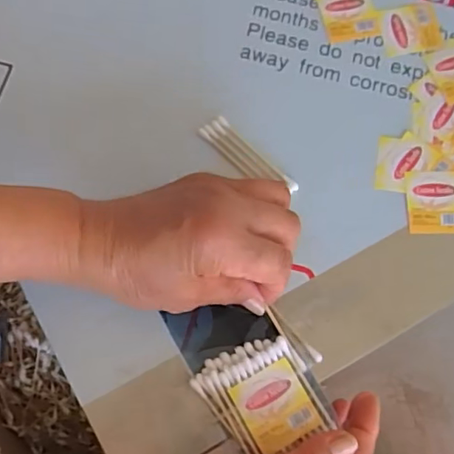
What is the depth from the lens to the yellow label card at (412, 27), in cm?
39.4
